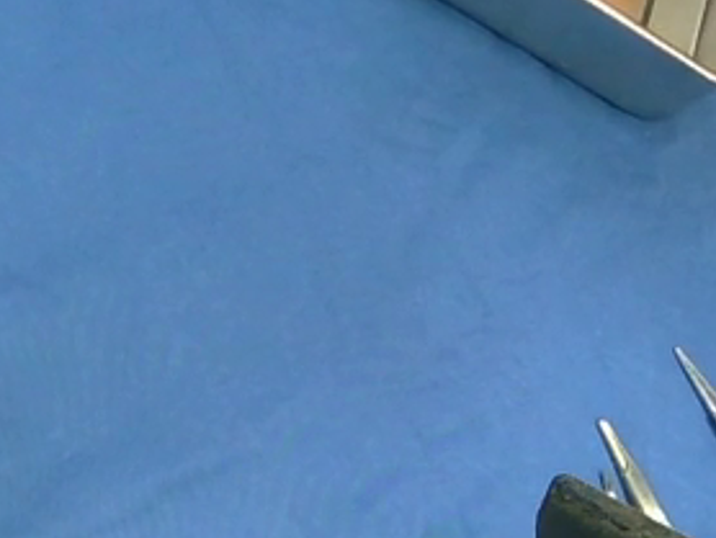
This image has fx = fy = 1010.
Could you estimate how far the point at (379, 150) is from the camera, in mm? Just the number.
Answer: 378
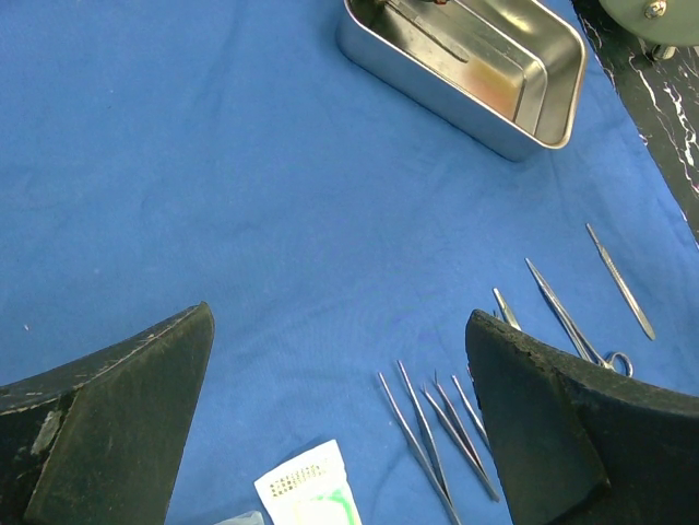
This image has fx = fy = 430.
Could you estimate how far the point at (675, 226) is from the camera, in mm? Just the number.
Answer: 487
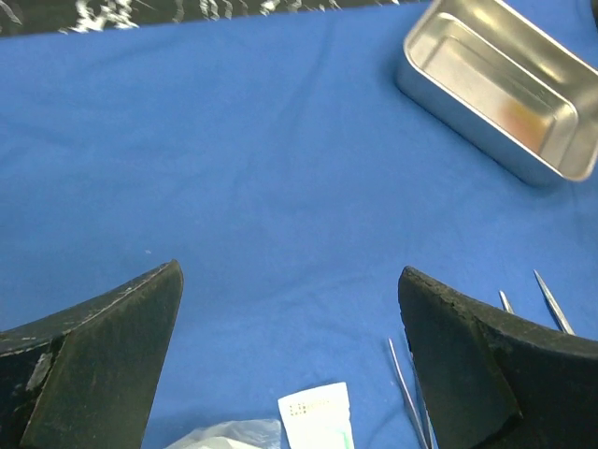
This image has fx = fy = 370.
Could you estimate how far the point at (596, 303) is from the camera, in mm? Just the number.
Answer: 392
